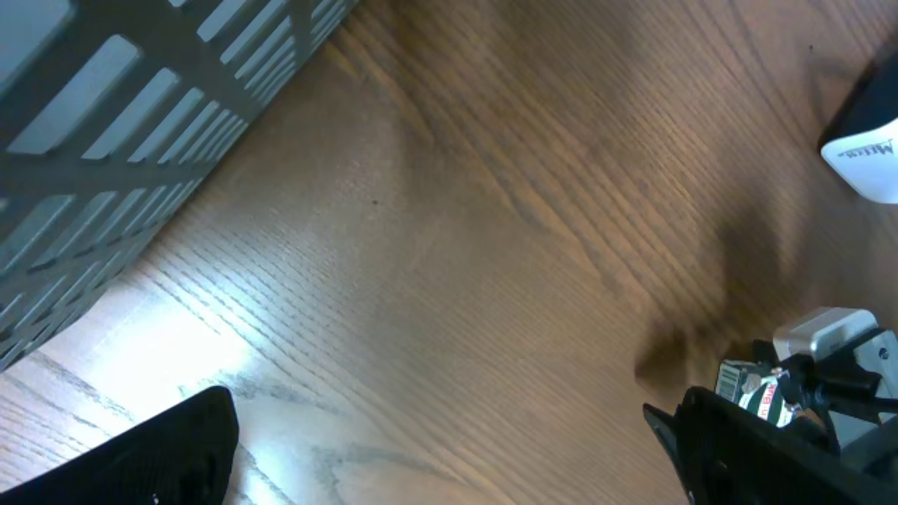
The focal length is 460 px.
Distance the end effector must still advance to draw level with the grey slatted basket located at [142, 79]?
About 4.7 cm.
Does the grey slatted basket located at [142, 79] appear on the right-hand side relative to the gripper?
No.
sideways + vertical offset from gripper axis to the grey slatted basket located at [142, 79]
7.5 cm to the left and 6.2 cm up.
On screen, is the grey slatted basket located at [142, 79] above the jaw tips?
Yes.
